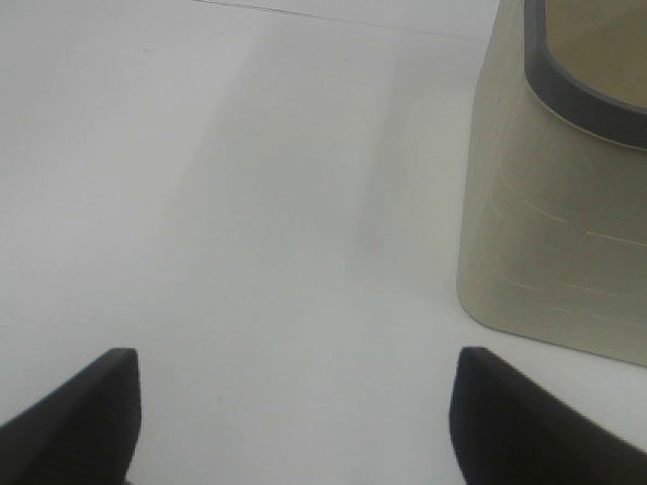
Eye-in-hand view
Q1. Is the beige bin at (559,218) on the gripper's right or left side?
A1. Right

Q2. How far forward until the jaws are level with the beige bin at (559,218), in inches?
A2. 7.7 in

